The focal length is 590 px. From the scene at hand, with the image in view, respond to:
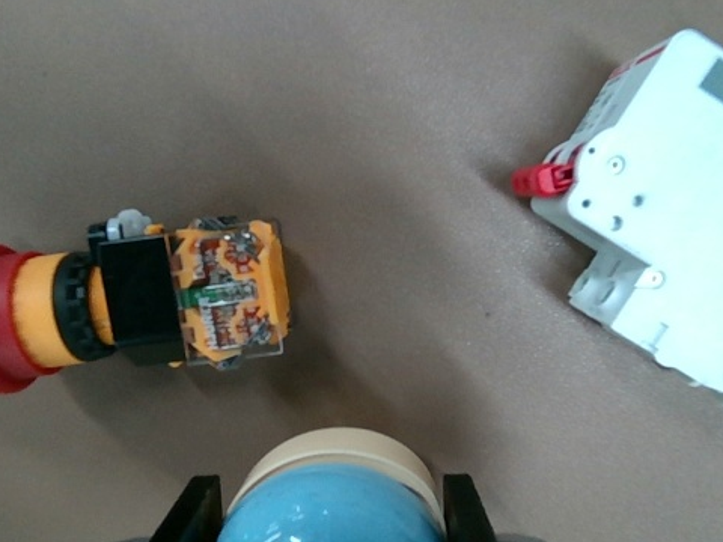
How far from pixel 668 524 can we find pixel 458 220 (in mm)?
109

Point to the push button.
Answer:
(110, 309)

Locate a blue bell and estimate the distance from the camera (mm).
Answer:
[329,539], 114 mm

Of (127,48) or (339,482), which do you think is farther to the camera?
(127,48)

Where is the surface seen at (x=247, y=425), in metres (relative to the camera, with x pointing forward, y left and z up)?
(0.170, 0.033, -0.045)

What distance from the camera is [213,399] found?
16.9 cm

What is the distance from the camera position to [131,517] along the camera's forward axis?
0.176 m

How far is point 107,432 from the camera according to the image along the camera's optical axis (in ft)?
0.566

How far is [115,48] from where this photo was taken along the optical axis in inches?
6.23

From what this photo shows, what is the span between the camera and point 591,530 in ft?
0.552

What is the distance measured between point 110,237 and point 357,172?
0.064m

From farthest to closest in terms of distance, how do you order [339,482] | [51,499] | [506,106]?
[51,499], [506,106], [339,482]

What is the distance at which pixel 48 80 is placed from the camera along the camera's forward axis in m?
0.160

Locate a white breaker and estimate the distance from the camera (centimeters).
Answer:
(705, 210), 12.2 centimeters

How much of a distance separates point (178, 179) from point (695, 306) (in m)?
0.133

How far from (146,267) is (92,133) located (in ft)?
0.169

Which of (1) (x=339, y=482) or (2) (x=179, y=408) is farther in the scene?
(2) (x=179, y=408)

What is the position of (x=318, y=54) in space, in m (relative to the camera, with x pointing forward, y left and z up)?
(0.156, 0.011, 0.057)

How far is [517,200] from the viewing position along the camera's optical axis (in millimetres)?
157

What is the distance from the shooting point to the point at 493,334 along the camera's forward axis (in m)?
0.162
